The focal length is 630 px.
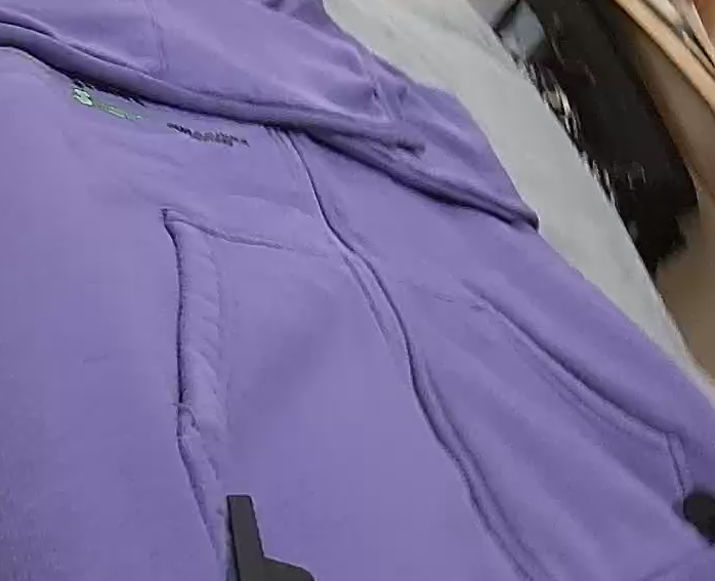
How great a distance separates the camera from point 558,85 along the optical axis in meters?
1.615

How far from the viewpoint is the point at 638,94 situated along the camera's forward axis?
149.2 centimetres

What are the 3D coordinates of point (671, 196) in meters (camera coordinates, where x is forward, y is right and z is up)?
(1.444, 0.810, 0.246)

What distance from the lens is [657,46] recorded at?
1.565 m

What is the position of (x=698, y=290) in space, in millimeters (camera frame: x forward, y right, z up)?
(1615, 990, 22)

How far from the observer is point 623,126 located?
1506 millimetres

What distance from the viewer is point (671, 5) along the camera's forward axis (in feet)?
4.955

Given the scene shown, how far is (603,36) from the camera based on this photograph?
60.60 inches

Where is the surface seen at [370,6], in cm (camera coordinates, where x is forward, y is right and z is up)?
(78.8, 3.4, 37.9)

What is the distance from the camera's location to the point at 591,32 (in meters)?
1.559

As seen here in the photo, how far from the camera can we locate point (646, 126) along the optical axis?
1.470 meters

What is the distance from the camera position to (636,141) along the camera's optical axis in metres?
1.483
